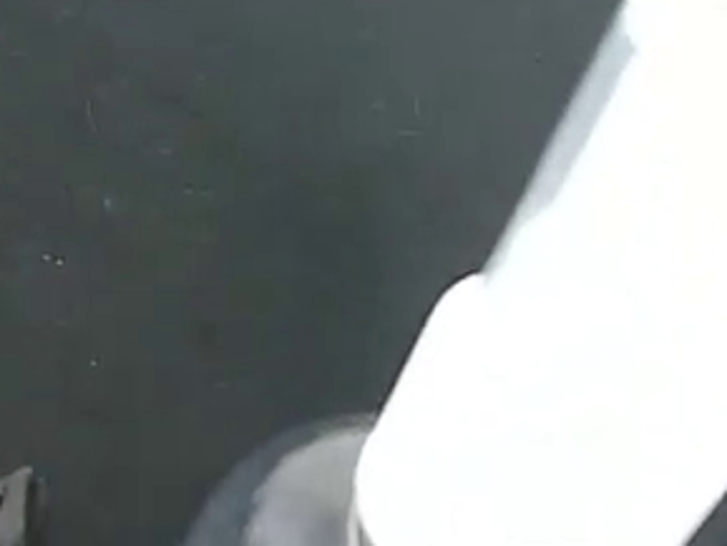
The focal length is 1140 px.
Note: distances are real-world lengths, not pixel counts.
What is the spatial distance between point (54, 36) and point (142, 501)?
11.3 centimetres

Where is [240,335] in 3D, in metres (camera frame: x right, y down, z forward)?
(-0.024, 0.012, 0.222)

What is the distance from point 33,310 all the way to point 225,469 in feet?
0.156

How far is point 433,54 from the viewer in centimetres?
28.0

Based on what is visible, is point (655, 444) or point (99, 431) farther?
point (99, 431)

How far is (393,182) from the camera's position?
0.255m

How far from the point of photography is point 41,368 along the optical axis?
20.3 centimetres

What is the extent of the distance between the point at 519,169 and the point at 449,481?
0.194 metres

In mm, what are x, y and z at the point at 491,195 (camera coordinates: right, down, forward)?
(28, -17, 260)

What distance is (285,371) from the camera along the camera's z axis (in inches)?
8.67

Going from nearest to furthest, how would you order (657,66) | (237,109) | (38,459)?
(657,66) < (38,459) < (237,109)

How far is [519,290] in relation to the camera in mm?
74

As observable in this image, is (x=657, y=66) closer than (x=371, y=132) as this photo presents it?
Yes

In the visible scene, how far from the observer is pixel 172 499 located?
196mm

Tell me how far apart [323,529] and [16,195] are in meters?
0.148

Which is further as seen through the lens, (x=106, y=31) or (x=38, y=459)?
(x=106, y=31)

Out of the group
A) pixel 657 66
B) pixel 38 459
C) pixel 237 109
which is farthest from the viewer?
pixel 237 109

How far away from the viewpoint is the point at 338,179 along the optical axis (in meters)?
0.251

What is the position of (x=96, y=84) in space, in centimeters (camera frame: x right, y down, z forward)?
(-5.8, -4.2, 24.7)

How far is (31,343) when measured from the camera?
206mm

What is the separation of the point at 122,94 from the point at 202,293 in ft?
0.175

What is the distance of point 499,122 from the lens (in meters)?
0.273
